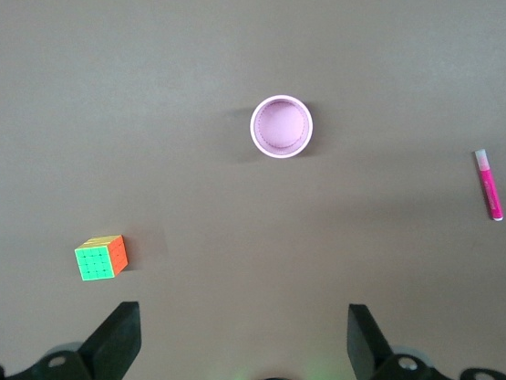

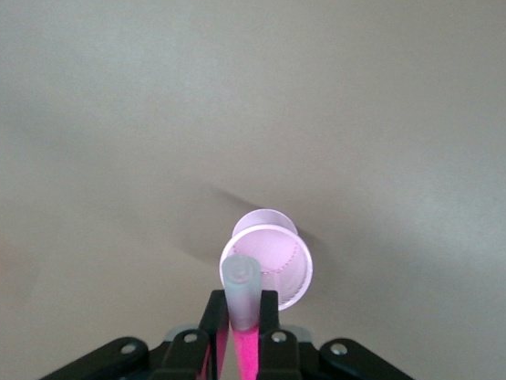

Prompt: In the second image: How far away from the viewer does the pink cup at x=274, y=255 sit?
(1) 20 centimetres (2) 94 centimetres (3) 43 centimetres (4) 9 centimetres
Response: (3)

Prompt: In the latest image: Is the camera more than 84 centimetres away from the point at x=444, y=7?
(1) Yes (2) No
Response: (2)

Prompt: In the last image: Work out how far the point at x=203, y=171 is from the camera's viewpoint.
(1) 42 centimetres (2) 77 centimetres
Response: (1)

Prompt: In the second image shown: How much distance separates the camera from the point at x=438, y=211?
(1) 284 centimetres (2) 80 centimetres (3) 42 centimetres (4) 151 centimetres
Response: (3)

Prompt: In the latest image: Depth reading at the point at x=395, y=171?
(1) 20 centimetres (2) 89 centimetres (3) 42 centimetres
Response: (3)

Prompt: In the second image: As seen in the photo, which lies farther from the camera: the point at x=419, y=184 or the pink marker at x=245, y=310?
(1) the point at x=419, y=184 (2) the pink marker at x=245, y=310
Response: (1)

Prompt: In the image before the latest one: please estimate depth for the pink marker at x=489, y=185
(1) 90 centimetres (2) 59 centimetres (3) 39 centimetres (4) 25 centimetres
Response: (2)

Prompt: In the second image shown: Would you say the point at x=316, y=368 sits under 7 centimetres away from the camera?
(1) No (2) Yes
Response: (1)

